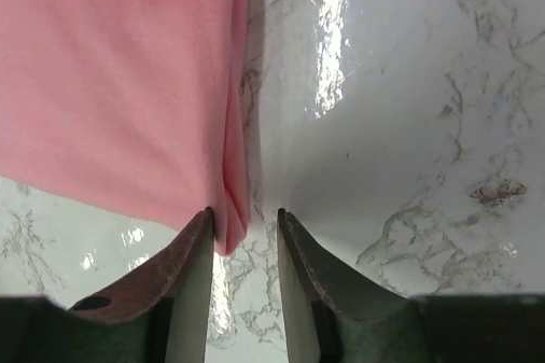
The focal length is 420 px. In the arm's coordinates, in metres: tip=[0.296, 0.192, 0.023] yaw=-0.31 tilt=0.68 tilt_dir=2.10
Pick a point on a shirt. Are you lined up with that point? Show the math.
Shirt: pixel (80, 66)
Where the gripper would land if lowered straight down: (262, 206)
Offset right in the picture: about -0.074 m
Offset up in the picture: about 0.048 m
Picture right, in the arm's axes = (cos(yaw), sin(yaw)) = (cos(-0.31), sin(-0.31)) = (0.952, -0.305)
Picture up, in the arm's axes = (-sin(yaw), cos(yaw)) = (0.305, 0.952)
Move = offset right * picture right + offset up * picture up = -0.074 * (0.952, -0.305) + 0.048 * (0.305, 0.952) = (-0.056, 0.068) m
New position = tip + move = (0.296, 0.192) + (-0.056, 0.068) = (0.240, 0.260) m
Distance to move = sqrt((-0.056)^2 + 0.068^2) = 0.088 m
Lined up (within 0.02 m)? 0.088 >= 0.02, so no
